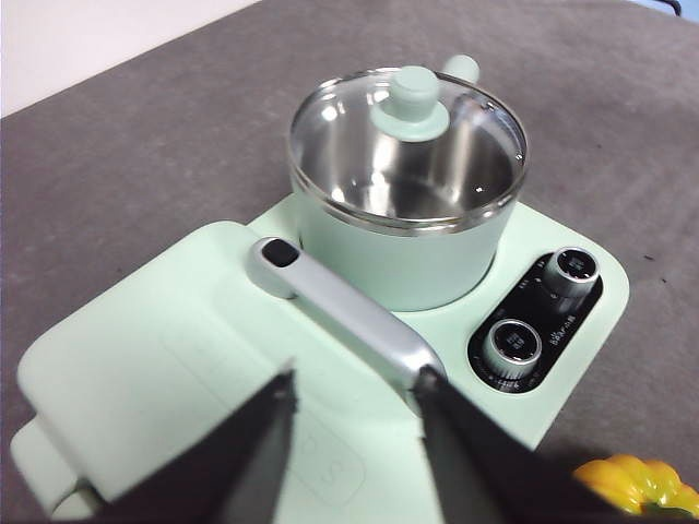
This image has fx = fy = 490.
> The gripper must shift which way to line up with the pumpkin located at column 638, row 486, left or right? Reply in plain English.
Aligning the TCP with the pumpkin located at column 638, row 486 requires a shift to the right.
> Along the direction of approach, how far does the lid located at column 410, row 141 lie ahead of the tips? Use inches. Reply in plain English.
Moving straight along its axis, the tool tip reaches the level of the lid located at column 410, row 141 after 8.3 in.
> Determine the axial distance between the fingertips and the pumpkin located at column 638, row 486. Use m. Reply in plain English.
Looking down the gripper's axis, the fingertips are behind the pumpkin located at column 638, row 486 by 0.119 m.
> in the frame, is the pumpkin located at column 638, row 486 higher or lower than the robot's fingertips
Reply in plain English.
The pumpkin located at column 638, row 486 is lower in the frame.
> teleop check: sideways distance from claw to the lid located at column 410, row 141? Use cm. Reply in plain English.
Measured left/right from the fingertips, the lid located at column 410, row 141 sits 3.1 cm right.
